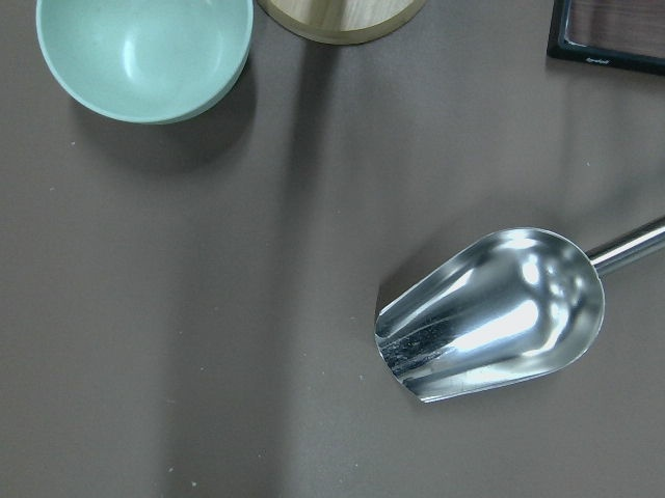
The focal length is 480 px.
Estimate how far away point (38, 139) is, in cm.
35.2
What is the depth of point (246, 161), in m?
0.352
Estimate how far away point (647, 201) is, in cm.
35.1
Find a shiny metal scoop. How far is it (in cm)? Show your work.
Location: (493, 311)
Opposite edges: (508, 230), (542, 374)
Apparent size = √((542 − 508)² + (374 − 230)²) = 148 px
Physical size ≈ 10.0 cm
Distance = focal length × physical size ÷ apparent size = 480 × 10.0 ÷ 148 = 32.4 cm
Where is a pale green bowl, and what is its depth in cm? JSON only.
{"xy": [145, 51], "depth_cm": 35.0}
